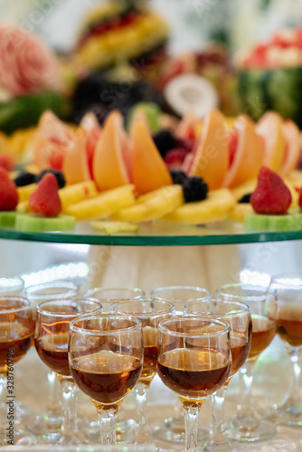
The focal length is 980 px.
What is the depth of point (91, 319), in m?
0.695
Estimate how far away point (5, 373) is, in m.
0.764
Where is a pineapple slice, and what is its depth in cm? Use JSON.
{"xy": [153, 205], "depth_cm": 84.5}
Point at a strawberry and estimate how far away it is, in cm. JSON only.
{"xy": [270, 193], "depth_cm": 82.9}
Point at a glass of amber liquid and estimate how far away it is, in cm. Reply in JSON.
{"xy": [259, 343], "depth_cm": 76.8}
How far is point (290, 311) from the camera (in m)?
0.788
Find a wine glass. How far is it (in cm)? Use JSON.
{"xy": [53, 390], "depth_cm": 83.9}
